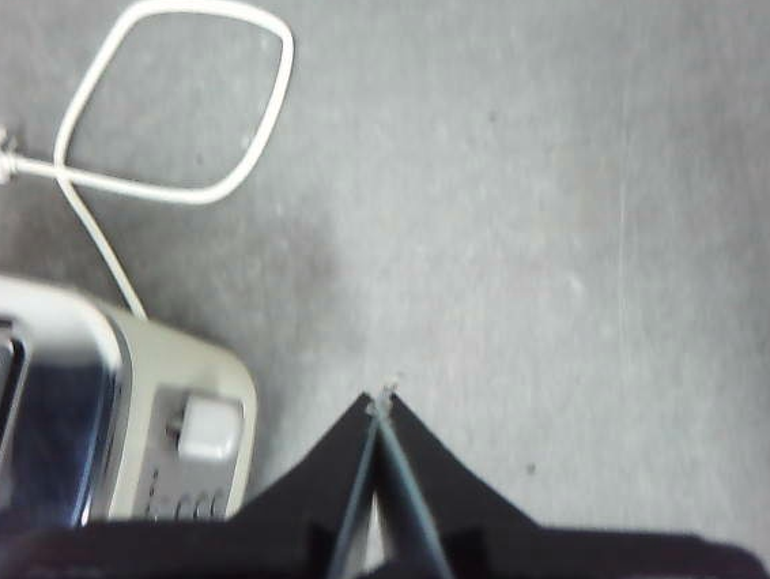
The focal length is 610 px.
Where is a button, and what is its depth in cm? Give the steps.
Pixel: (210, 433)
Edge pixels: (205, 461), (217, 399)
Size in the image = √((217 - 205)² + (461 - 399)²) = 63 px
Actual size ≈ 2.9 cm
Depth = focal length · actual size / size in the image = 610 · 2.9 / 63 = 28.1 cm
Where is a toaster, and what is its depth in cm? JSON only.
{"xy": [89, 413], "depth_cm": 25.1}
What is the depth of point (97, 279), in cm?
47.3
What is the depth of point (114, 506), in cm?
25.4
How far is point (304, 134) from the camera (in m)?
0.478
